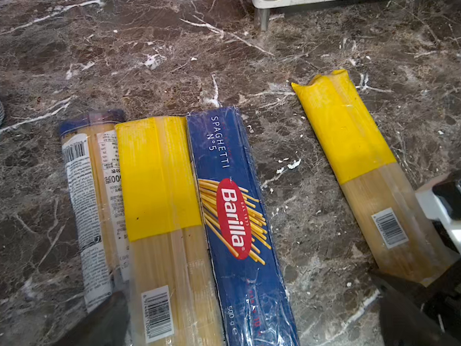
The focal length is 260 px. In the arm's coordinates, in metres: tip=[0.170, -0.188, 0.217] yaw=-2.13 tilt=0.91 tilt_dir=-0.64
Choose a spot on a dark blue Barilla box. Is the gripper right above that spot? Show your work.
Dark blue Barilla box: at (236, 221)
Going straight down, the gripper lands at: (231, 295)
Gap right in the image ~ 0.004 m
Gap up in the image ~ 0.066 m
Image right, in the arm's axes = (cos(yaw), sin(yaw)) = (cos(-2.13), sin(-2.13)) = (-0.531, -0.848)
Image up, in the arm's axes = (-sin(yaw), cos(yaw)) = (0.848, -0.531)
Move = gap right * image right + gap up * image up = 0.004 * (-0.531, -0.848) + 0.066 * (0.848, -0.531) = (0.054, -0.038) m
Target = tip + move = (0.170, -0.188) + (0.054, -0.038) = (0.224, -0.226) m
Length of the move = sqrt(0.054**2 + (-0.038)**2) = 0.066 m
Lined up (within 0.02 m)? 0.066 >= 0.02, so no
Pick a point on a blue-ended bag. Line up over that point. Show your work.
Blue-ended bag: at (86, 191)
Going straight down, the gripper lands at: (231, 295)
Gap right in the image ~ -0.158 m
Gap up in the image ~ 0.096 m
Image right, in the arm's axes = (cos(yaw), sin(yaw)) = (cos(-2.13), sin(-2.13)) = (-0.531, -0.848)
Image up, in the arm's axes = (-sin(yaw), cos(yaw)) = (0.848, -0.531)
Move = gap right * image right + gap up * image up = -0.158 * (-0.531, -0.848) + 0.096 * (0.848, -0.531) = (0.165, 0.083) m
Target = tip + move = (0.170, -0.188) + (0.165, 0.083) = (0.335, -0.105) m
Length of the move = sqrt(0.165**2 + 0.083**2) = 0.185 m
Lined up before the move (within 0.02 m)? 0.185 >= 0.02, so no
